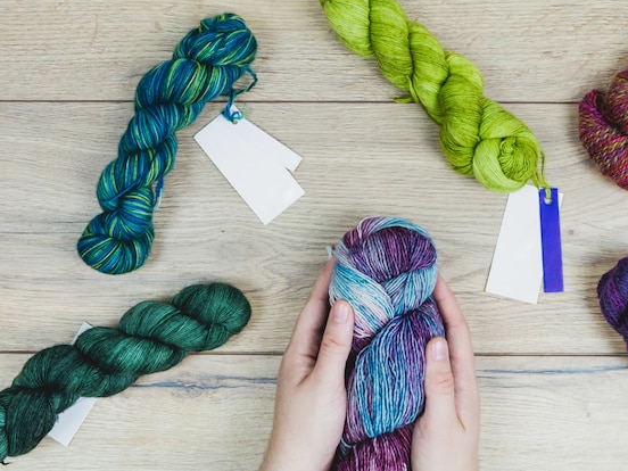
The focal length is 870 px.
> Where along the depth axis is the teal variegated yarn skein located at (x=157, y=139), counting from the camera? I need it in cm. Roughly is fine.
71 centimetres
> How far apart, point to point, are the blank white tag located at (x=73, y=412) and the teal variegated yarn skein located at (x=157, y=139)? I need it in cm. Roughly is fine.
25 centimetres
> Could you estimate how far the blank white tag located at (x=73, y=412) is from the camera? I need it in cm. Roughly is fine.
75 centimetres
> does the point at (x=346, y=328) exceed 150 centimetres in distance from the camera
Yes or no?
no
> Measure the straight-line distance from the point at (x=505, y=48) to the point at (x=553, y=19). I need it in cm. Roughly is fine.
5 centimetres
> What distance separates the point at (x=505, y=48) from the camera? I need it in cm. Roughly is fine.
76 centimetres
> Find the depth of the point at (x=348, y=74). I need it in cm. Roughly is fine.
76 centimetres
